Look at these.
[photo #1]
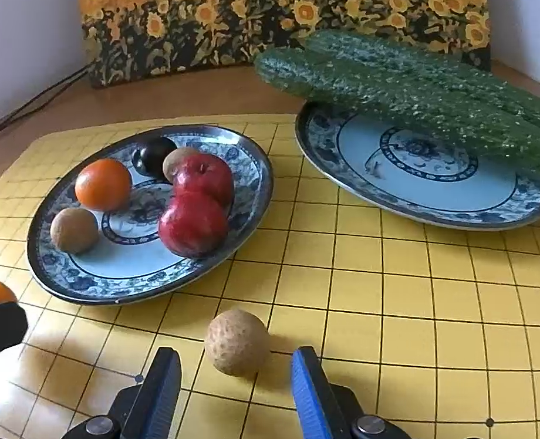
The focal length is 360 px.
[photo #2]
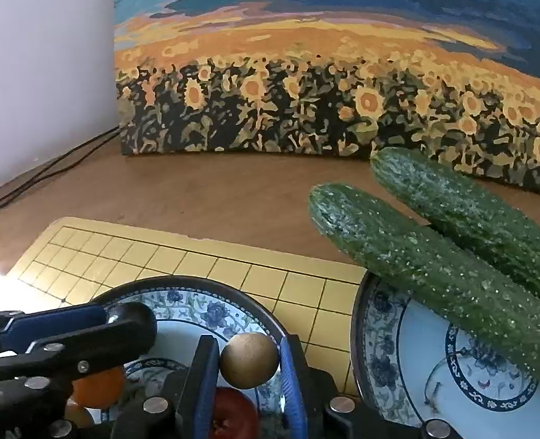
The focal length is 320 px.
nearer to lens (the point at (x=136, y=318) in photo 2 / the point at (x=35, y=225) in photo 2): the point at (x=136, y=318) in photo 2
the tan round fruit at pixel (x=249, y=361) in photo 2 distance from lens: 10.9 centimetres
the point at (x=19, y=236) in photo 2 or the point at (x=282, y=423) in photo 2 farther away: the point at (x=19, y=236) in photo 2
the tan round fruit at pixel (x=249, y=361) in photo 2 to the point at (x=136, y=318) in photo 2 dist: 5.6 centimetres
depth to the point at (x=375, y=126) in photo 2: 28.2 centimetres
